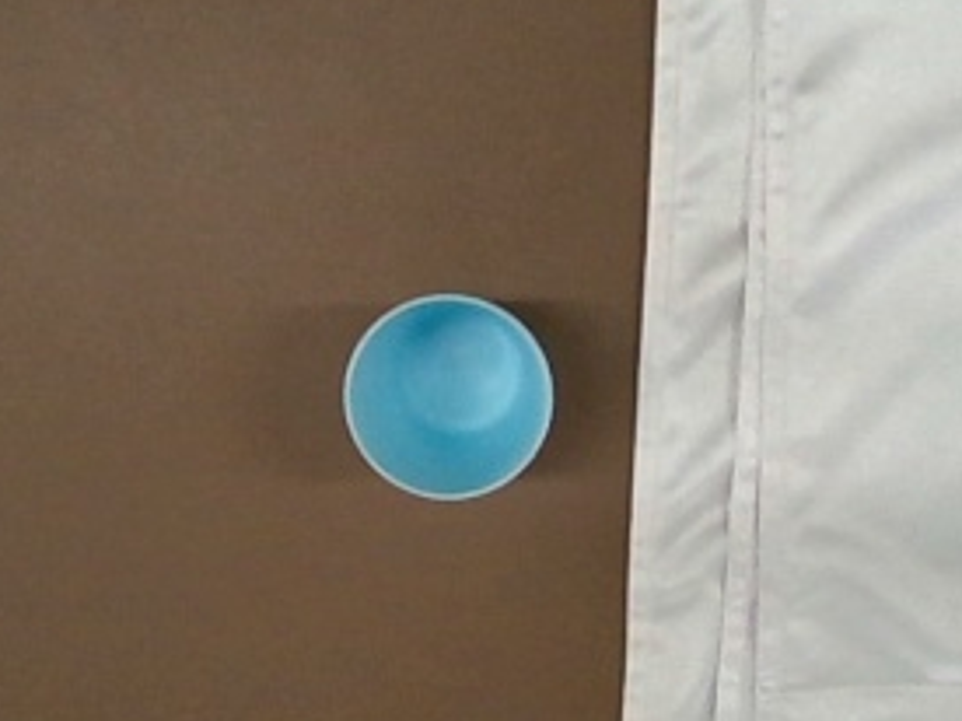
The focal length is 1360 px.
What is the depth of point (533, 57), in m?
0.564
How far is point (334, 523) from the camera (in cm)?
59.5
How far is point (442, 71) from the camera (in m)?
0.567
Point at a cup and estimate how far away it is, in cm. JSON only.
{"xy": [453, 397], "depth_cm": 58.3}
